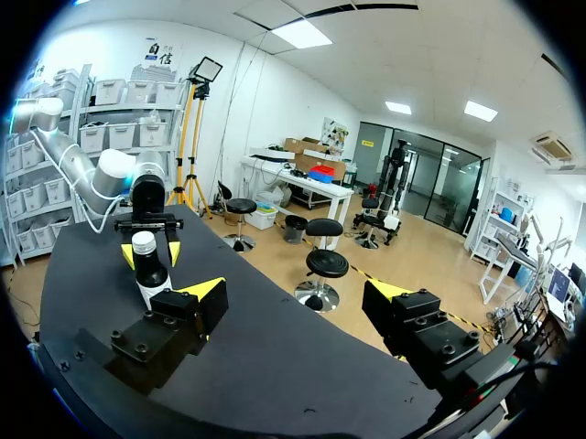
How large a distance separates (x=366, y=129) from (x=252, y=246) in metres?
5.137

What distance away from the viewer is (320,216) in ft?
10.618

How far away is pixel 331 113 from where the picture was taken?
4073 millimetres

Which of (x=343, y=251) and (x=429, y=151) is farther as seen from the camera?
(x=429, y=151)

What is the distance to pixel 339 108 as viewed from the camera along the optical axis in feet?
13.823

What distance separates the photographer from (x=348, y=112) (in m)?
4.604

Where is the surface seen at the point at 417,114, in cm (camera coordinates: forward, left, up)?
(340.1, -282.4, 236.6)

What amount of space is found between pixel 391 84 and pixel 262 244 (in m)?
3.320

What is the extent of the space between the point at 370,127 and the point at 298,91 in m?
3.084

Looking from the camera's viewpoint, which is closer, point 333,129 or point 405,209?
point 333,129

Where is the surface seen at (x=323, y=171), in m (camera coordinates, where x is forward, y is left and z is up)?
(2.132, -0.299, 0.502)

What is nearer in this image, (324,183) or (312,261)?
(312,261)

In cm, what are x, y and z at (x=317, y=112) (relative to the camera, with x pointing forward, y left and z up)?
(369.1, -42.7, 219.8)

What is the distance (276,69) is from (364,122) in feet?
12.188

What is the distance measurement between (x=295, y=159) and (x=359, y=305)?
2555 millimetres

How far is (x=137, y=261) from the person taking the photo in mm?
210

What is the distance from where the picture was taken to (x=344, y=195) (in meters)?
1.833

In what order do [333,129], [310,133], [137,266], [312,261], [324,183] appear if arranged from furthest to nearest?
[333,129], [310,133], [324,183], [312,261], [137,266]

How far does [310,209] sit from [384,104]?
3136 millimetres

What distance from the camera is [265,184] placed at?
3.057 meters

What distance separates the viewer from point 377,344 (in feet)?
3.472

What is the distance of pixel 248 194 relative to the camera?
289.5 centimetres

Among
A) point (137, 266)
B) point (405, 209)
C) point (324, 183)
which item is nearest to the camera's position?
point (137, 266)
